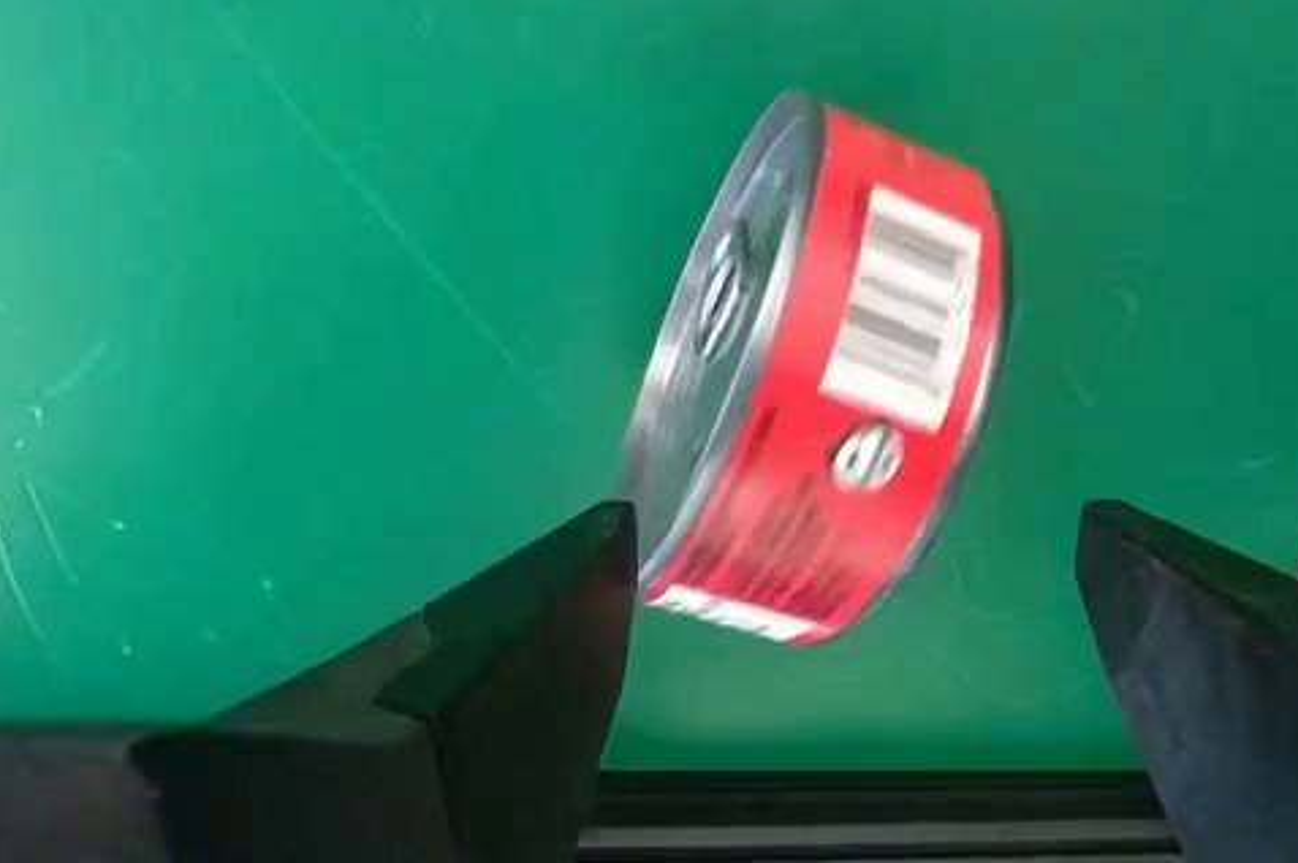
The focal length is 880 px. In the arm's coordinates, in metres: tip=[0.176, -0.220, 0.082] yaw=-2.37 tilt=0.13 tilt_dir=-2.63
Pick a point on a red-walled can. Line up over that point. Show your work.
Red-walled can: pixel (829, 403)
Spot straight below the gripper: (860, 528)
Offset right in the image: about -0.004 m
Offset up in the image: about 0.018 m
Image right, in the arm's axes = (cos(yaw), sin(yaw)) = (cos(-2.37), sin(-2.37)) = (-0.717, -0.697)
Image up, in the arm's axes = (-sin(yaw), cos(yaw)) = (0.697, -0.717)
Move = offset right * image right + offset up * image up = -0.004 * (-0.717, -0.697) + 0.018 * (0.697, -0.717) = (0.015, -0.010) m
New position = tip + move = (0.176, -0.220) + (0.015, -0.010) = (0.191, -0.230) m
Distance to move = sqrt(0.015^2 + (-0.010)^2) = 0.018 m
Lined up before moving (within 0.02 m)? 0.018 < 0.02, so yes
